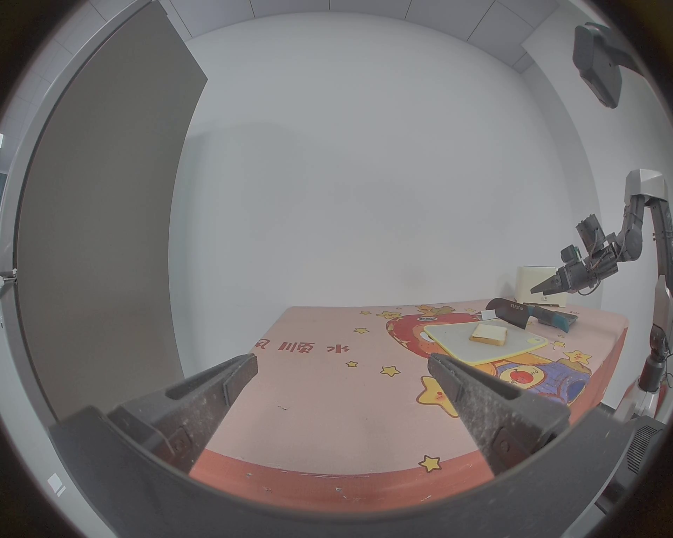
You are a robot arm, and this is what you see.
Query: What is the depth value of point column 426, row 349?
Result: ~0.319 m
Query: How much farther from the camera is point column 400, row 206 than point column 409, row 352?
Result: ~0.360 m
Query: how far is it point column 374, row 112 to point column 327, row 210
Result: ~0.525 m
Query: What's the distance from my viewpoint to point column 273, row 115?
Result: ~0.641 m
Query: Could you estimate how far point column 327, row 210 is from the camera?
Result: ~0.662 m
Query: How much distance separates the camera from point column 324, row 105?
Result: ~0.647 m
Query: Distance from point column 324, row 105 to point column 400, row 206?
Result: ~0.573 m
